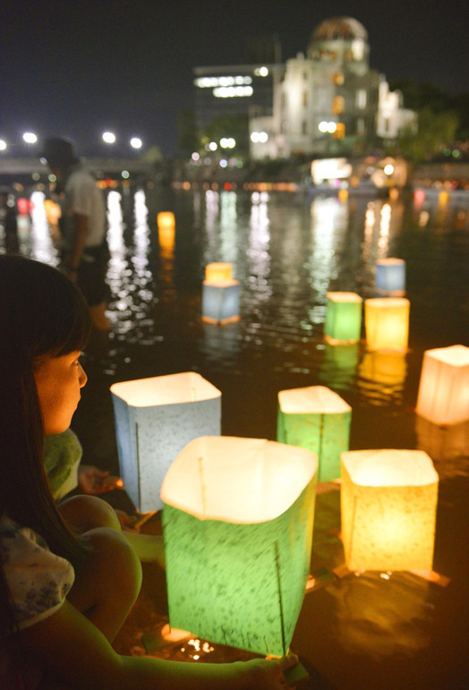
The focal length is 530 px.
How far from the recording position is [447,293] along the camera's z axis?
29.1ft

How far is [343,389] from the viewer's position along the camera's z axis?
4980 mm

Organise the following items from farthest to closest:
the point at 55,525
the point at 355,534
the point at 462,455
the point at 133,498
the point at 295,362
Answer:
the point at 295,362
the point at 462,455
the point at 133,498
the point at 355,534
the point at 55,525

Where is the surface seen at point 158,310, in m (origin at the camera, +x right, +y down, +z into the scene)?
(-1.11, -0.50, 7.81)

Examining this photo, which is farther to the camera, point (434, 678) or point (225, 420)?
point (225, 420)

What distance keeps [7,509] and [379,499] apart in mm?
1789

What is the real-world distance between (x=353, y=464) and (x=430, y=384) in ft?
6.27

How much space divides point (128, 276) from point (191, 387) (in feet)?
24.7

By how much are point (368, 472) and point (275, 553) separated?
2.99 feet

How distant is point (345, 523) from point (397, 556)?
287 mm

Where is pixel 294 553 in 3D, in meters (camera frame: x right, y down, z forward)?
(0.23, 0.79, 2.02)

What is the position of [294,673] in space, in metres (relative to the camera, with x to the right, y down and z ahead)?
(0.24, 1.29, 2.09)

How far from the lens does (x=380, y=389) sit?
4.99 metres

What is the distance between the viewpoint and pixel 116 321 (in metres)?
7.23

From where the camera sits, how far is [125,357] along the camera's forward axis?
19.1ft

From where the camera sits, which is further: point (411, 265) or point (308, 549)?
point (411, 265)

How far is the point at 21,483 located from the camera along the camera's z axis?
1.19 meters

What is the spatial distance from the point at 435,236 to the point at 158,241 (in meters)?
8.47

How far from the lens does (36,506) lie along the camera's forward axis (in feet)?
3.97

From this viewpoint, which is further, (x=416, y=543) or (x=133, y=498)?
(x=133, y=498)

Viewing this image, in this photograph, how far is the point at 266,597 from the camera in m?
1.97

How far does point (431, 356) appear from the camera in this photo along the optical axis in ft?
13.7

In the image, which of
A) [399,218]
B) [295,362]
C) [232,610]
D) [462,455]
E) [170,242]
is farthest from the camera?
[399,218]
